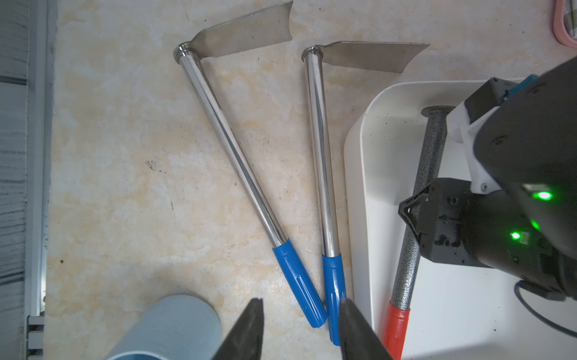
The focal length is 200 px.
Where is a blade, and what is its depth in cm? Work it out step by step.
Location: (259, 29)
Endpoints: (193, 47), (288, 21)
Apparent span = √((288 - 193)² + (47 - 21)²) = 98 px
True span ≈ 11.1 cm
Depth = focal length × true span / apparent span = 200 × 11.1 / 98 = 22.7 cm
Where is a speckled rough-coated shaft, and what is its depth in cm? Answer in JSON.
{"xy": [435, 133], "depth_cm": 21.1}
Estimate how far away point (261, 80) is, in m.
0.259
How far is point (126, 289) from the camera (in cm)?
24.9
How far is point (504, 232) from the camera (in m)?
0.129
